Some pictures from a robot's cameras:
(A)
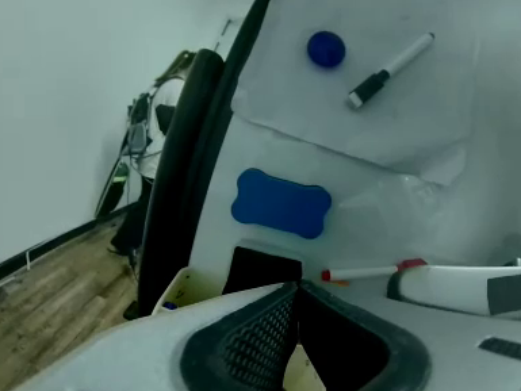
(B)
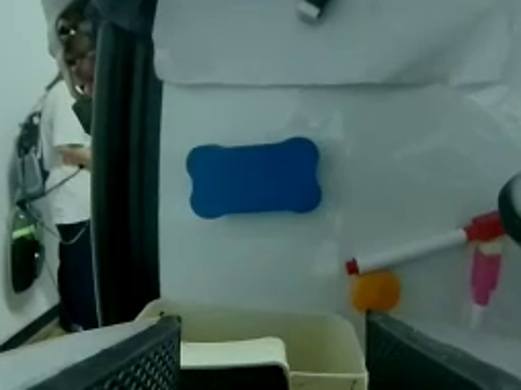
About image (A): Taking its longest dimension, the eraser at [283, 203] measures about three inches.
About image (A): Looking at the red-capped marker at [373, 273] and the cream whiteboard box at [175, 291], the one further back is the red-capped marker.
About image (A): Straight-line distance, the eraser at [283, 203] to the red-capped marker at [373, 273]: four inches.
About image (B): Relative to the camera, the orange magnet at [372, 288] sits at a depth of seven inches.
